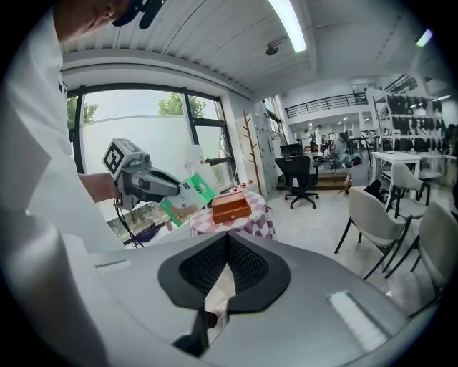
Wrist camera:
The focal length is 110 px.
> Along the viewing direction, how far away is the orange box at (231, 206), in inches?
29.5 in from the camera.
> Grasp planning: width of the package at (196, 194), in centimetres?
5.7 cm wide.
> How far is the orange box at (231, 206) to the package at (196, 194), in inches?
Around 21.7 in, point to point.
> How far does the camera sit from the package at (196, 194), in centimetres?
It's about 22.9 cm away.
